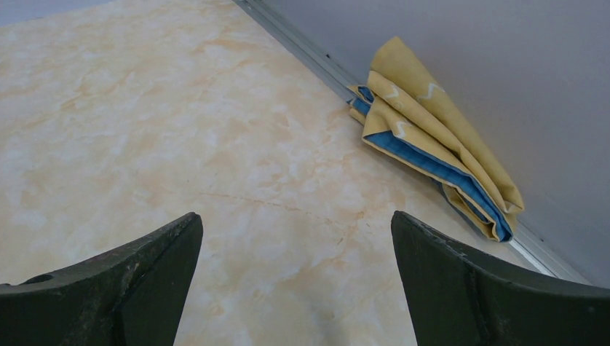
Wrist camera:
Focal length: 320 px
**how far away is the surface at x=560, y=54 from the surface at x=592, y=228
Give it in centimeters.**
~15.1 cm

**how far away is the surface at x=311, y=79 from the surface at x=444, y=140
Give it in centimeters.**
~16.7 cm

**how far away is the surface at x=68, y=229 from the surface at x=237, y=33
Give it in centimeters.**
~29.2 cm

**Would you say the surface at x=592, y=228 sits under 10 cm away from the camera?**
no

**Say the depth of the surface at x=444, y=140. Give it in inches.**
~10.5 in

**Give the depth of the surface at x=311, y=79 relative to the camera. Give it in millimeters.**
~362 mm

